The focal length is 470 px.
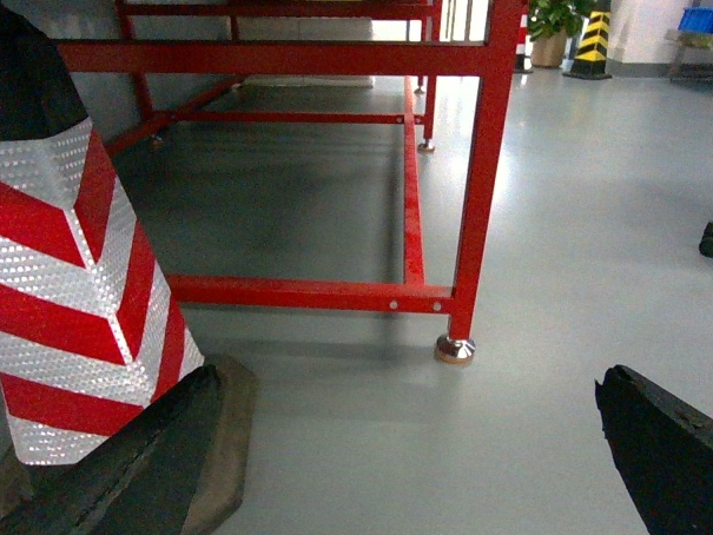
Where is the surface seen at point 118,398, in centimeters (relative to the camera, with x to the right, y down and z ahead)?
(-29.8, 16.5, 59.2)

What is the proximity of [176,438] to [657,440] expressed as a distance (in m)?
0.08

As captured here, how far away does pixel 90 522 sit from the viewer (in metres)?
0.07

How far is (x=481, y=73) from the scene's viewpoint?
0.65 meters

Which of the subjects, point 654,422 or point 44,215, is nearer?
point 654,422

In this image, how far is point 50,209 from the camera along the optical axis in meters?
0.49

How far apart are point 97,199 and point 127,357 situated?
191 millimetres

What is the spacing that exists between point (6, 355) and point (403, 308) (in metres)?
0.60

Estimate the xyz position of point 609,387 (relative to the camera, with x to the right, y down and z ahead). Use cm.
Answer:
(5.0, 2.4, 9.3)

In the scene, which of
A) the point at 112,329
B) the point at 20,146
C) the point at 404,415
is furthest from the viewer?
the point at 404,415

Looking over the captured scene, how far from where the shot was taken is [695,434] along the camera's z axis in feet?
0.24

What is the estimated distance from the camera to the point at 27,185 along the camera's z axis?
480mm

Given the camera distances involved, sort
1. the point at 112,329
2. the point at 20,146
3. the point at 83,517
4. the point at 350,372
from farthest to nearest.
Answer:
the point at 350,372, the point at 112,329, the point at 20,146, the point at 83,517

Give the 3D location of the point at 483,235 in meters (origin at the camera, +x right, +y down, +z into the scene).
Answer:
(0.214, -0.054, 0.799)

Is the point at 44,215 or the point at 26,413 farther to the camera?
the point at 26,413

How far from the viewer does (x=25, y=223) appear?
0.49 metres

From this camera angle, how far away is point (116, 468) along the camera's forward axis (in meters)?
0.07

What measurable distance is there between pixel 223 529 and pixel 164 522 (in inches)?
26.24

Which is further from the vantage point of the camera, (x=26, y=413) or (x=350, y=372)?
(x=350, y=372)

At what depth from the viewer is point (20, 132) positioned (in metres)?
0.46

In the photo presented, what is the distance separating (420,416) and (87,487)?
805 millimetres

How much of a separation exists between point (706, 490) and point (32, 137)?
1.853 ft

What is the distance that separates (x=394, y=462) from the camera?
0.75m
